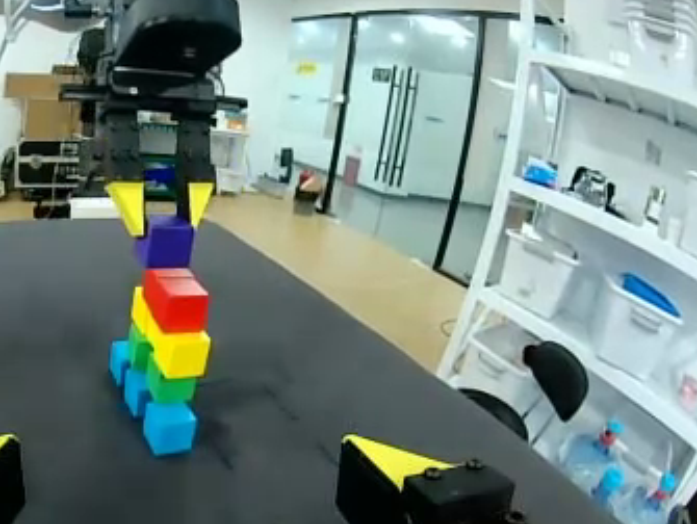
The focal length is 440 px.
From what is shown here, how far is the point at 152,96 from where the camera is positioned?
25.9cm

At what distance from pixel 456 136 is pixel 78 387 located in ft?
12.627

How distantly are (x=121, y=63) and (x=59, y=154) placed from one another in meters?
3.610

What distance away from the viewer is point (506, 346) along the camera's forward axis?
1.686 m

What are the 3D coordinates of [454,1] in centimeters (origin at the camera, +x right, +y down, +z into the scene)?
(115.9, -230.4, 344.0)

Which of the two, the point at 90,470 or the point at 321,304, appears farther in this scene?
the point at 321,304

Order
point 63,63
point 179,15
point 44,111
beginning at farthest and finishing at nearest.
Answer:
point 63,63, point 44,111, point 179,15

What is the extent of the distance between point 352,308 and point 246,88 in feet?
10.965

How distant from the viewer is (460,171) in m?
3.743

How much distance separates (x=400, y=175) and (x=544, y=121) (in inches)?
97.12

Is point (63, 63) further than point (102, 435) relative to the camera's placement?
Yes

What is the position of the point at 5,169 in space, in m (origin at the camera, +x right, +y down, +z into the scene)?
(-3.002, -0.928, 3.026)

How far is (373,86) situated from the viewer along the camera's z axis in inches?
169.30

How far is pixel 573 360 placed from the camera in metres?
1.143

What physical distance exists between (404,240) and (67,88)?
4045mm

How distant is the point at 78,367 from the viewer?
0.333 m

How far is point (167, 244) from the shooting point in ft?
0.874

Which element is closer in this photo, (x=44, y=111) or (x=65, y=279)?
(x=65, y=279)

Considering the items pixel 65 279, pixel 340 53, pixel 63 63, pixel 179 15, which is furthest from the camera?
pixel 340 53

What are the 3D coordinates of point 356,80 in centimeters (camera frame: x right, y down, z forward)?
(19.5, -190.9, 443.2)

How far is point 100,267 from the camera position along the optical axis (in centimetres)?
54.0

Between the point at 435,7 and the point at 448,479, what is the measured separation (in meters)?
4.339

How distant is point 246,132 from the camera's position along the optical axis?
4806mm
